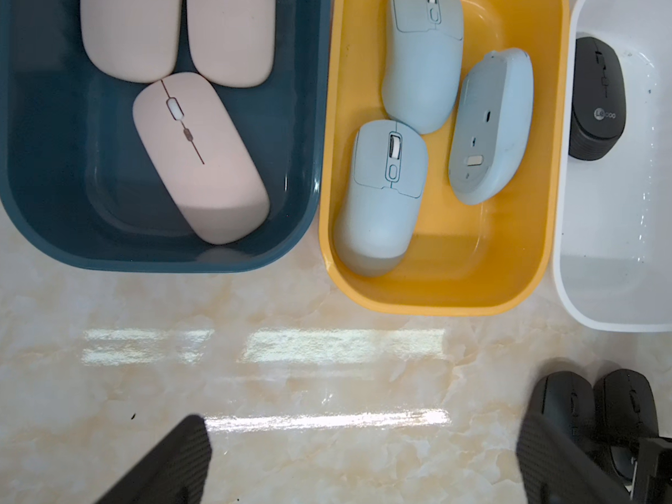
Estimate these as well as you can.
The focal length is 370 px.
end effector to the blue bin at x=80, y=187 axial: 16.7 centimeters
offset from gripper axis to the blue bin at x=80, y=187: 18.7 centimeters left, 0.0 centimeters up
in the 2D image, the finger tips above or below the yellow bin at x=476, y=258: below
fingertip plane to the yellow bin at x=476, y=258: 20.7 centimeters
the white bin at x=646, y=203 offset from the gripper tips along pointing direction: 26.3 centimeters
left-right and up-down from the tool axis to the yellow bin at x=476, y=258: 9.2 centimeters right, 7.6 centimeters down
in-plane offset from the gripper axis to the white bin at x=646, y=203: 26.5 centimeters right, 5.2 centimeters down
